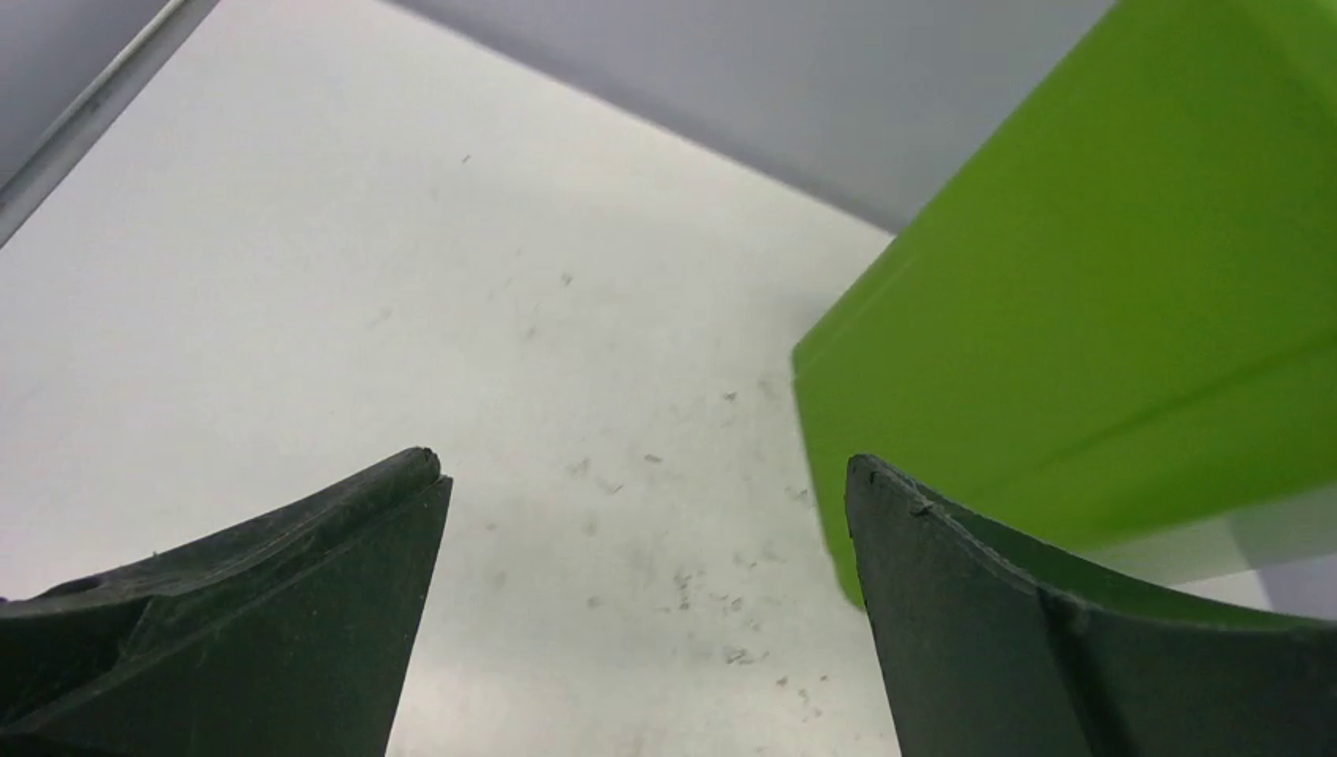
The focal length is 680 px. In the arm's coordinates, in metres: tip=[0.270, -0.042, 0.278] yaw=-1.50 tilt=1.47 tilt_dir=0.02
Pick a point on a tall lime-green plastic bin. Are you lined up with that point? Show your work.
Tall lime-green plastic bin: pixel (1074, 350)
Going straight down, the gripper lands at: (437, 671)
Error right in the image: about 0.247 m
Error up in the image: about 0.133 m
Image right, in the arm's axes = (cos(yaw), sin(yaw)) = (cos(-1.50), sin(-1.50)) = (0.071, -0.997)
Image up, in the arm's axes = (-sin(yaw), cos(yaw)) = (0.997, 0.071)
Move = error right * image right + error up * image up = 0.247 * (0.071, -0.997) + 0.133 * (0.997, 0.071) = (0.150, -0.237) m
Goal = tip + move = (0.270, -0.042) + (0.150, -0.237) = (0.420, -0.279) m
Length of the move = sqrt(0.150^2 + (-0.237)^2) = 0.280 m
Lined up (within 0.02 m)? 0.280 >= 0.02, so no
